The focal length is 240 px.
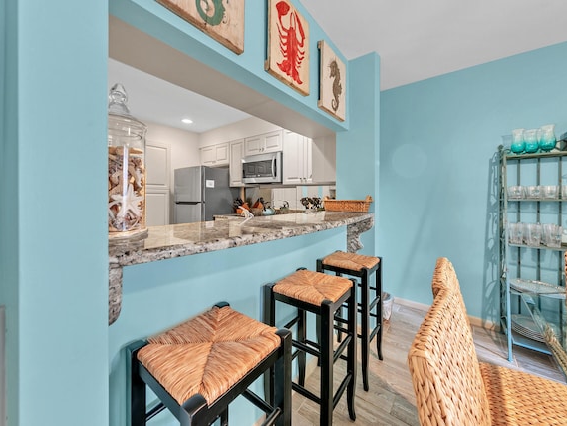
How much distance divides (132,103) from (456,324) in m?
4.06

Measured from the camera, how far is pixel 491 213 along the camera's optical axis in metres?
2.37

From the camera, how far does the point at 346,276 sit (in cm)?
215

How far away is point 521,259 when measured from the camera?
7.39ft

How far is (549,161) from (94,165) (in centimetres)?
322

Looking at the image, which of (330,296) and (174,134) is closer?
(330,296)

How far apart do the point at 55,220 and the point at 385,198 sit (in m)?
3.14

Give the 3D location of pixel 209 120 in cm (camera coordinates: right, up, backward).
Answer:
(-123, 154, -396)

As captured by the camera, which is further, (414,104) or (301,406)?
(414,104)

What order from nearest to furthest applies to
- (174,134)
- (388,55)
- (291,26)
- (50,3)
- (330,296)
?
(50,3) < (330,296) < (291,26) < (388,55) < (174,134)

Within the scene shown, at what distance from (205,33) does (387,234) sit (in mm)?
2839

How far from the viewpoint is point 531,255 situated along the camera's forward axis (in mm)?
2207

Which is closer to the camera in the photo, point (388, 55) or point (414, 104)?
point (388, 55)

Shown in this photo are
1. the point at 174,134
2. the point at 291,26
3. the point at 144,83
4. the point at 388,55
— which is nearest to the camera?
the point at 291,26

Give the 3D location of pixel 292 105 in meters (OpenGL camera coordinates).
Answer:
(0.06, 0.76, -1.68)

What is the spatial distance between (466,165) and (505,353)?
5.78 feet

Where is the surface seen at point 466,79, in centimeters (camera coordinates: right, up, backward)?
(190, 138, -246)

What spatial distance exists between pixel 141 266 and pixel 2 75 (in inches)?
21.8

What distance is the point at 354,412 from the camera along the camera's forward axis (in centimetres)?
138

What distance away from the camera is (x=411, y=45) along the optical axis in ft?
6.92

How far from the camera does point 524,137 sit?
209 cm

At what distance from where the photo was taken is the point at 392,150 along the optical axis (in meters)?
2.97

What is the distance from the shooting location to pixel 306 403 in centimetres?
148
